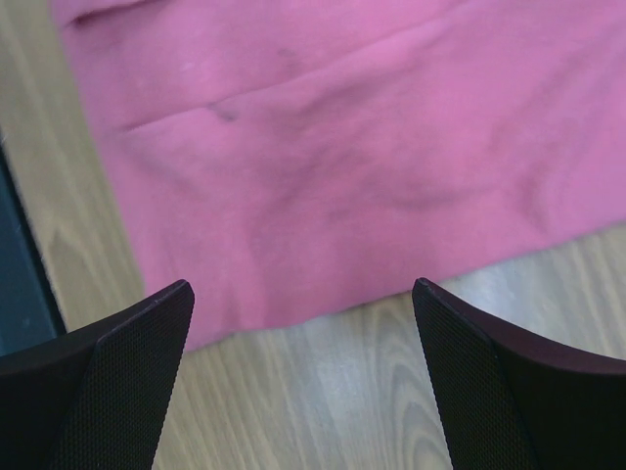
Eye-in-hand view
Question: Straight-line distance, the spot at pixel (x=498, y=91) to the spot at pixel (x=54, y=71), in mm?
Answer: It comes to 230 millimetres.

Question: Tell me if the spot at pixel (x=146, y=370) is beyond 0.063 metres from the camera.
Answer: yes

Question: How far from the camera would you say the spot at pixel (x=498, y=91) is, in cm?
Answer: Close to 16.5 centimetres.

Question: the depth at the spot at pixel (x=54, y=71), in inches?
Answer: I'd say 8.2 inches.

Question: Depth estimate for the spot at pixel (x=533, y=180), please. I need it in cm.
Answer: Close to 16.6 centimetres.

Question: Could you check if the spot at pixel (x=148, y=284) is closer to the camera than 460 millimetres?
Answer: yes

